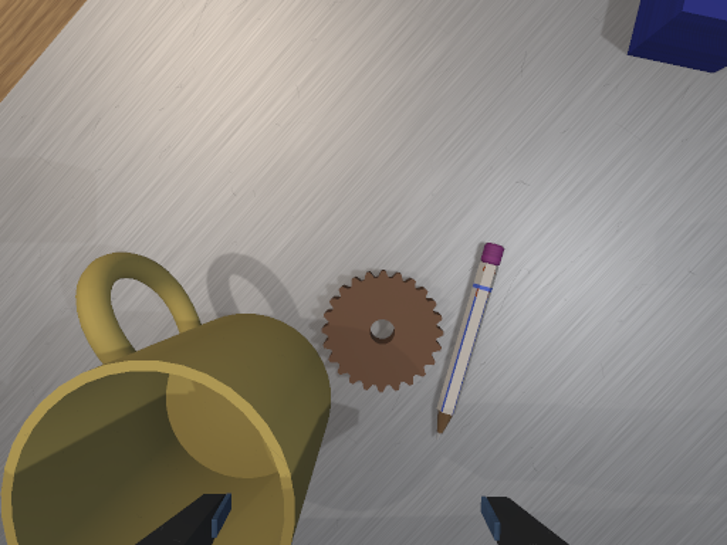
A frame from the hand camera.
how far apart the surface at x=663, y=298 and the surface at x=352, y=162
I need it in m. I get 0.162 m.
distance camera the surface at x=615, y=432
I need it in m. Approximately 0.232 m.
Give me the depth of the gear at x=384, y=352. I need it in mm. Close to 219 mm.
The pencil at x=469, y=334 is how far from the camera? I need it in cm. 22.4 cm, roughly.
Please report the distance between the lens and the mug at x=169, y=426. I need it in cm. I'd say 23.3 cm.
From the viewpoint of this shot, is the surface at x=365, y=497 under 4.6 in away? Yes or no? no
